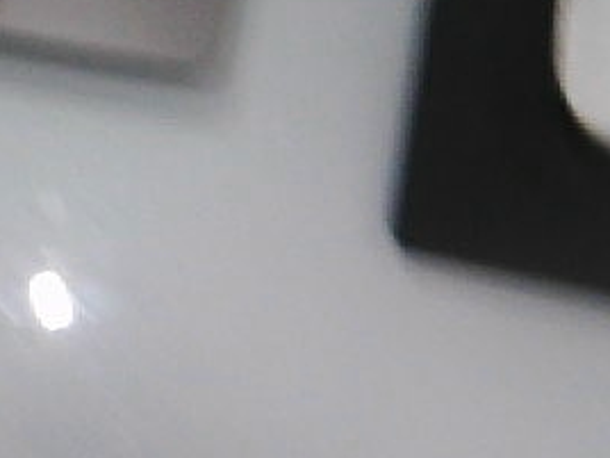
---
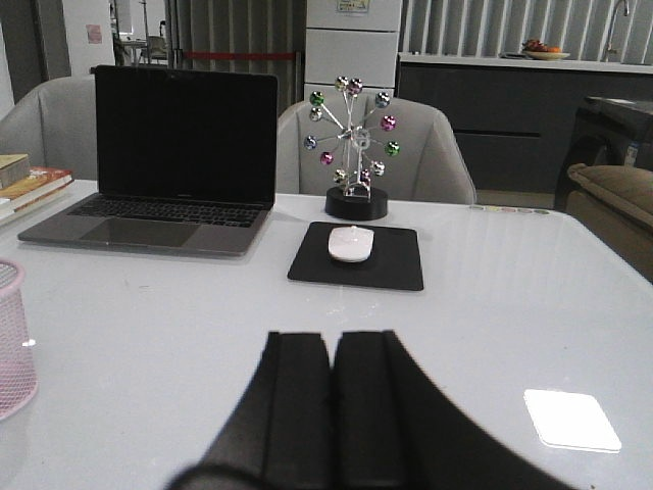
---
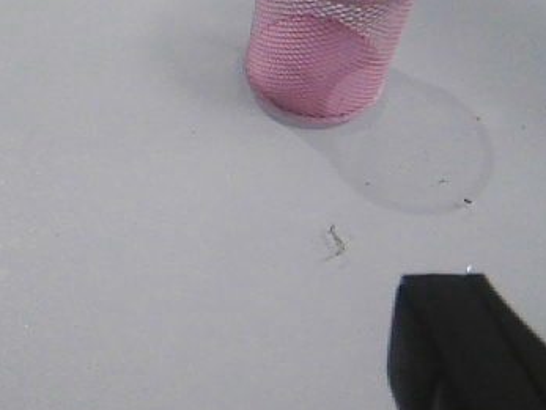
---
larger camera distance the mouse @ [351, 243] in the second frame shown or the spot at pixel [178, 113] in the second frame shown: The spot at pixel [178, 113] in the second frame shown.
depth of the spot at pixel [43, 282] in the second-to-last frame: 57.6 centimeters.
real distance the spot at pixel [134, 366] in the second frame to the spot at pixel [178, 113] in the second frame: 50.6 centimeters.
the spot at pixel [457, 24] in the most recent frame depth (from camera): 48.9 centimeters.
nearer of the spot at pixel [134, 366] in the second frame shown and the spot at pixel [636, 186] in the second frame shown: The spot at pixel [134, 366] in the second frame shown.
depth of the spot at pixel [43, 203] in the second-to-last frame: 81.0 centimeters.
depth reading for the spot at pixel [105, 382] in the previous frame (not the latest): 41.9 centimeters.
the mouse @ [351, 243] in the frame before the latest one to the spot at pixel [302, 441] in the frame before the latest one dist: 58.4 centimeters.
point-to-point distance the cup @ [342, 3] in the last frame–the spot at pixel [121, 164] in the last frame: 14.3 centimeters.
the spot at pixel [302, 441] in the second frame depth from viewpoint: 7.9 centimeters.
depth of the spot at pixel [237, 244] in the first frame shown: 37.3 centimeters.
